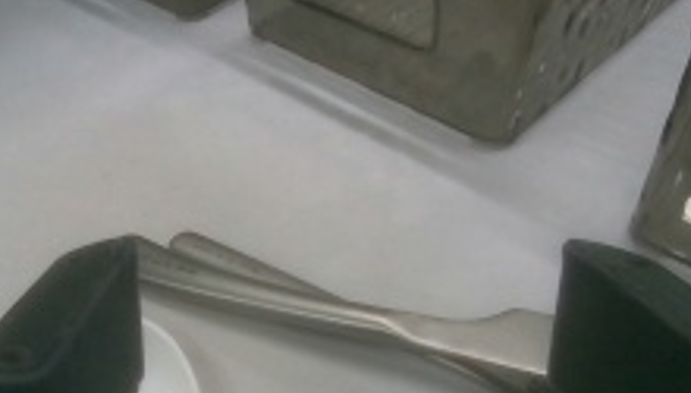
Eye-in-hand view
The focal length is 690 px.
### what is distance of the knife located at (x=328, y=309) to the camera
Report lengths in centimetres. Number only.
21.7

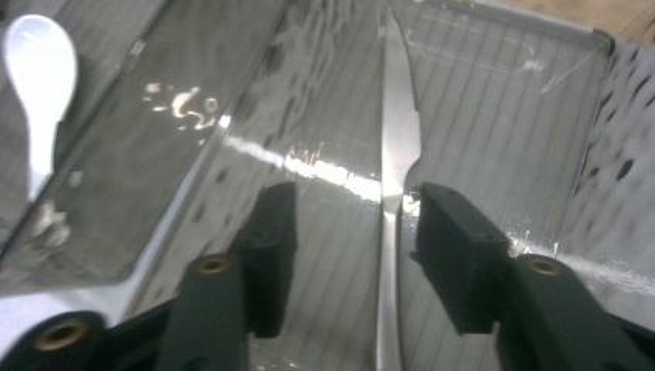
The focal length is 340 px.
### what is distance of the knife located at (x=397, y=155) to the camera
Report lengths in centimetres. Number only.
18.6

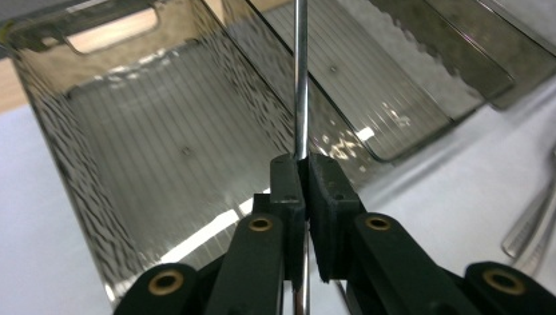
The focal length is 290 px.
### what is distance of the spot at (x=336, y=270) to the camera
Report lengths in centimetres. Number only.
7.7

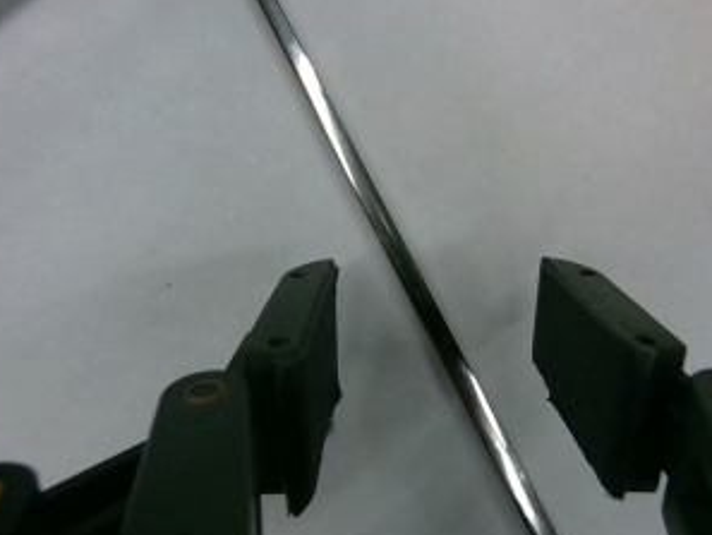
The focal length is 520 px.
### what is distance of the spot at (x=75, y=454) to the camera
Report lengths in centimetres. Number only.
12.0

